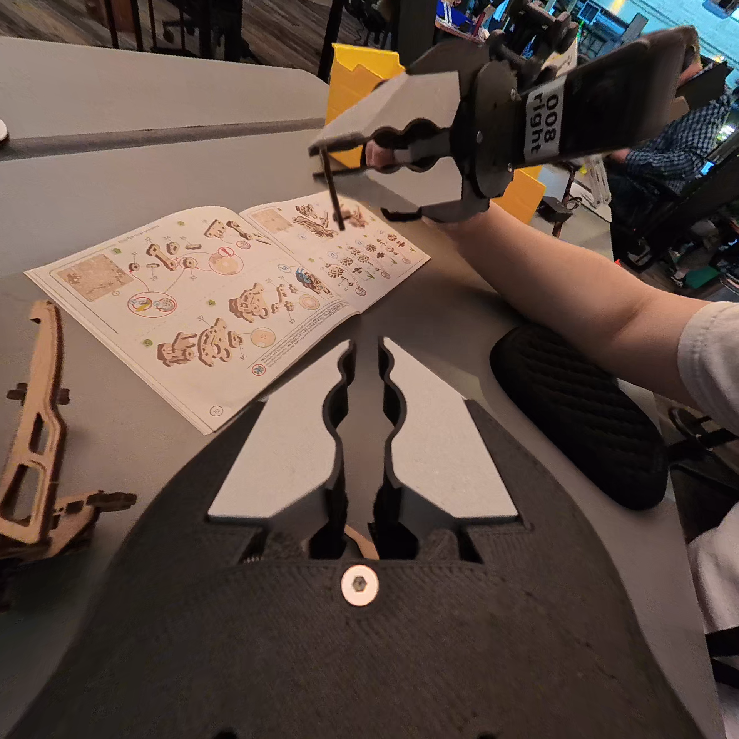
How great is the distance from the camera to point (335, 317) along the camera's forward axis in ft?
0.738

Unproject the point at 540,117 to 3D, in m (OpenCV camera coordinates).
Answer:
(0.111, -0.164, 0.201)

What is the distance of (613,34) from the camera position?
13.816 feet

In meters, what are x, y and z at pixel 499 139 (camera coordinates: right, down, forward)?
(0.087, -0.154, 0.207)

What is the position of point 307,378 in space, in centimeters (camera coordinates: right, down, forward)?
(-2.1, 0.3, 10.5)

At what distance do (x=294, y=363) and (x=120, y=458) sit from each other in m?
0.103

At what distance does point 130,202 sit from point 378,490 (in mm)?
275

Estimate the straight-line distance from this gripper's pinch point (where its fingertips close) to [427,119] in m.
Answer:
0.128

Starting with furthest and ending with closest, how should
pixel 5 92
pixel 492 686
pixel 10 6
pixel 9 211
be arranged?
1. pixel 10 6
2. pixel 5 92
3. pixel 9 211
4. pixel 492 686

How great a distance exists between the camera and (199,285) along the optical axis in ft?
0.663

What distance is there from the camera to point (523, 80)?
78.3 cm

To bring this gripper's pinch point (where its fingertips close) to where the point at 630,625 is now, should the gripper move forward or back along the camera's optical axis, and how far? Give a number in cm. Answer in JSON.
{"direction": "back", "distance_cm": 10.4}

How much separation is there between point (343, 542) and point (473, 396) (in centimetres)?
15.6

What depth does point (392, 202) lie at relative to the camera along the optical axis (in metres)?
0.178

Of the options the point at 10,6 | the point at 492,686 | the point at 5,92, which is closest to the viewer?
the point at 492,686

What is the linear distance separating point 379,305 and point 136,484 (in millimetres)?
210

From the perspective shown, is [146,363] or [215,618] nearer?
[215,618]

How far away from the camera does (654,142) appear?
1352mm

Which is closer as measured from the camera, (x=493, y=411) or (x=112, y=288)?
(x=112, y=288)

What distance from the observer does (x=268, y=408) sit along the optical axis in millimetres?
93

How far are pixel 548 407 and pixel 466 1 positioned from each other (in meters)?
5.541

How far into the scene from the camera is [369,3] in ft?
9.372

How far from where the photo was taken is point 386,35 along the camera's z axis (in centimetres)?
341.1

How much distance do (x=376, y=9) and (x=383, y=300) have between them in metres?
4.376

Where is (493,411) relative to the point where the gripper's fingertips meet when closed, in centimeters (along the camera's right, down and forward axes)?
(10.3, 4.9, 10.5)

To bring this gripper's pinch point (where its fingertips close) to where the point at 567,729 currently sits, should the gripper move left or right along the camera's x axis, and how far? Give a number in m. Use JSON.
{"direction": "right", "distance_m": 0.024}

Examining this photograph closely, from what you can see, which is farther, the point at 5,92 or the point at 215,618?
the point at 5,92
